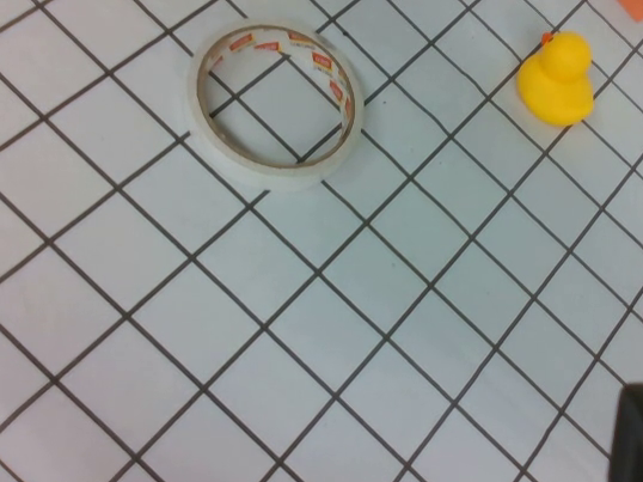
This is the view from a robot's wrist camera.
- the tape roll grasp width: 9.2 centimetres
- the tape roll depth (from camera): 38.7 centimetres
